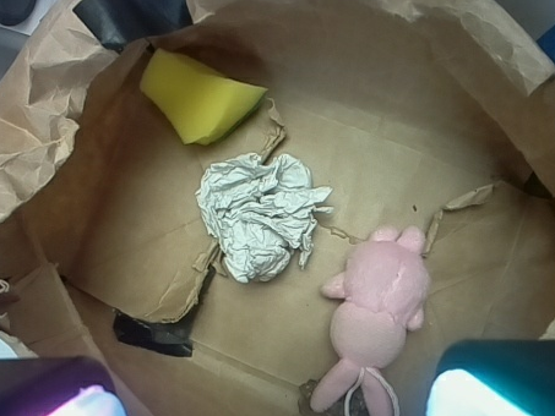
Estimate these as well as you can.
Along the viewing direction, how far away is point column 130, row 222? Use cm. approximately 24.3 cm
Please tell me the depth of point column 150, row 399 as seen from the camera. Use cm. approximately 18.7 cm
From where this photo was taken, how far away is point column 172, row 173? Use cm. approximately 24.6 cm
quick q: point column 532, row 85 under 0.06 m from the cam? no
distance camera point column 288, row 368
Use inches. approximately 8.9 in
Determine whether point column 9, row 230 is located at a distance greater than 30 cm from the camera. no
